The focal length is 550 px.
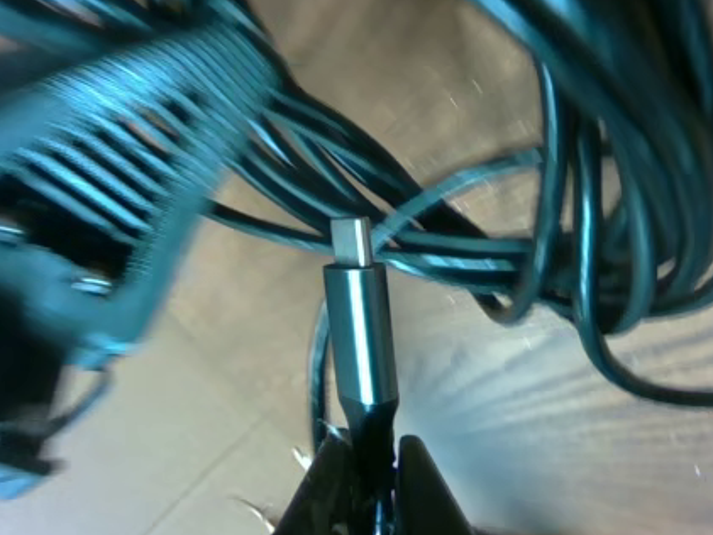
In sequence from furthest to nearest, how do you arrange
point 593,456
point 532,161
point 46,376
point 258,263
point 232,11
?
point 258,263 → point 593,456 → point 532,161 → point 46,376 → point 232,11

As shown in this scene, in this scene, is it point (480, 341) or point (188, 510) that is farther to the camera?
point (188, 510)

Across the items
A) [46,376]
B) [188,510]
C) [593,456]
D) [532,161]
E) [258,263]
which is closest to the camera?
[46,376]

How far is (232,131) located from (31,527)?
2.754ft

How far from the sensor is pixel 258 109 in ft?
0.396

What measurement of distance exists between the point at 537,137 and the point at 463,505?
382 mm

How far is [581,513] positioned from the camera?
0.313 meters

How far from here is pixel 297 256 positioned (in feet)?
1.179

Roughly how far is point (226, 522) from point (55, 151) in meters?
0.902

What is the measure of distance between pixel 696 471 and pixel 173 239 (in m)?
0.220

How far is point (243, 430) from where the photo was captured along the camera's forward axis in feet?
2.931

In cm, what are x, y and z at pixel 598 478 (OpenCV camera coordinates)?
(12.4, 10.8, 27.4)

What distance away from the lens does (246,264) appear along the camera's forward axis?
44.5cm

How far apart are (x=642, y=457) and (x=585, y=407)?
0.107 ft

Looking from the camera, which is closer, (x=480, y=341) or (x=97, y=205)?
(x=97, y=205)

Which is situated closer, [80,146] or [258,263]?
[80,146]

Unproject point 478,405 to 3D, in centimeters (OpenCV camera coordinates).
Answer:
(7.1, 8.0, 31.7)

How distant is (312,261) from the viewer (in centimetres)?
34.7

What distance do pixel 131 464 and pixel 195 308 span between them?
290 millimetres

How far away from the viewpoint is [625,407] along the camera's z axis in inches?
8.75

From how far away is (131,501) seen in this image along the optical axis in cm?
81.9

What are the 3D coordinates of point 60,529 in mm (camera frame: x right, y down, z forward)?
(-401, 356, 773)

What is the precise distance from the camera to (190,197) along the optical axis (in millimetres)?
125
